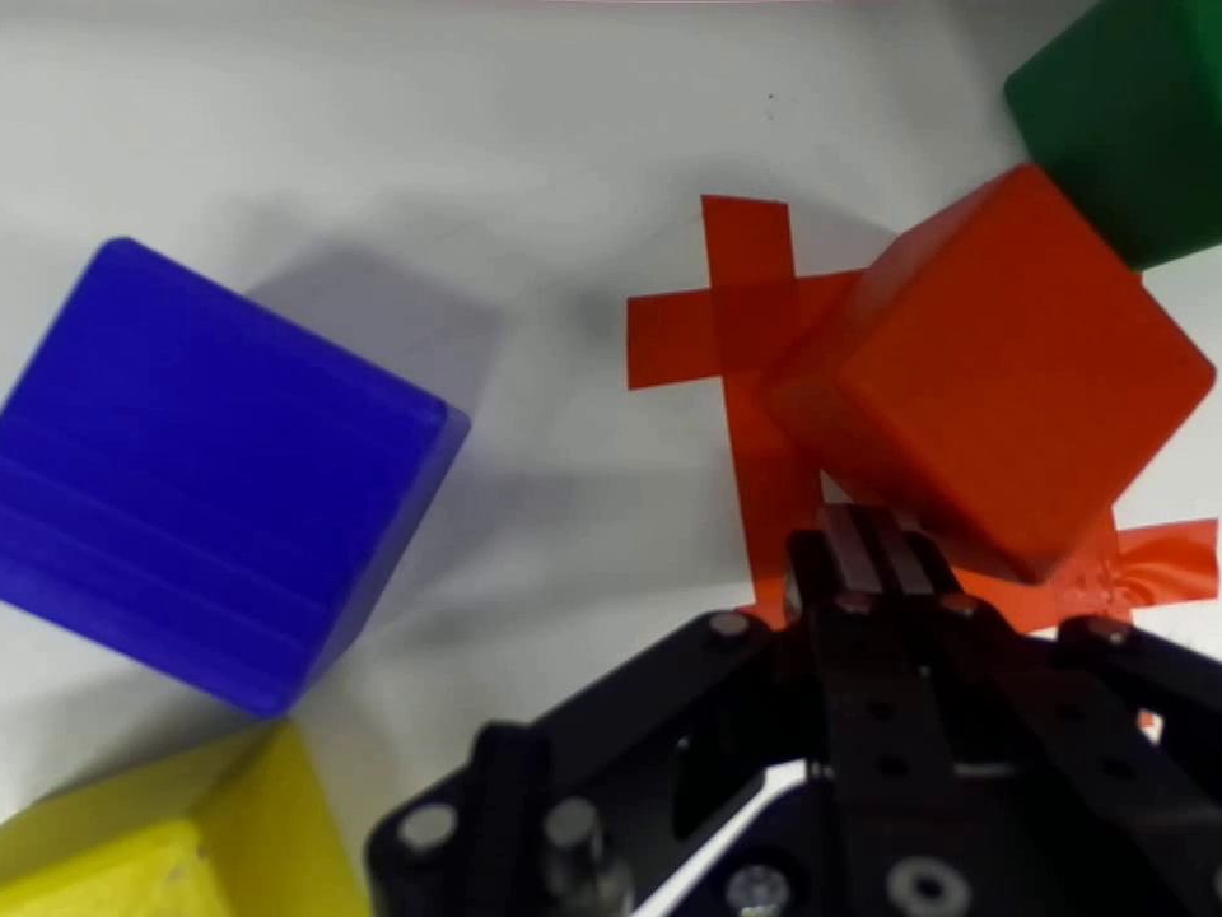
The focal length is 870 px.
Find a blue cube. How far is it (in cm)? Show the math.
Pixel: (186, 504)
Edge pixels: (113, 647), (281, 319)
Span in pixels = sqrt((281 - 113)**2 + (647 - 319)**2) = 369 px
Actual span ~ 4.8 cm
Depth = focal length * actual span / span in pixels = 870 * 4.8 / 369 = 11.3 cm
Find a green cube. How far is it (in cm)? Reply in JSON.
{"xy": [1211, 110], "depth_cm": 14.5}
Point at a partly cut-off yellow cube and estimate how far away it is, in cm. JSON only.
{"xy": [197, 838], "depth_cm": 11.6}
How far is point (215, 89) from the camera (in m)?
0.164
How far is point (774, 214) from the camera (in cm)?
18.2
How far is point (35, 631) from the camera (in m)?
0.157
